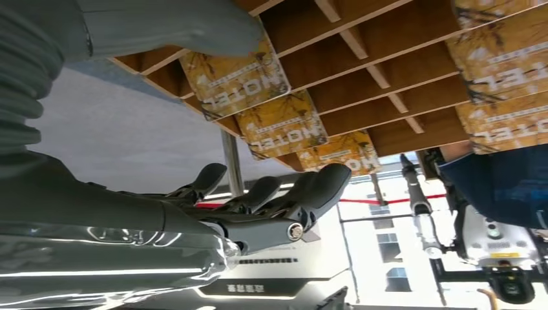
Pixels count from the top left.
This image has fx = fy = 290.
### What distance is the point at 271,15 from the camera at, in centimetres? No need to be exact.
18 cm

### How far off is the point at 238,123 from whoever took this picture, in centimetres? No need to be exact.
25 cm

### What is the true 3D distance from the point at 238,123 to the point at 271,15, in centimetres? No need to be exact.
10 cm

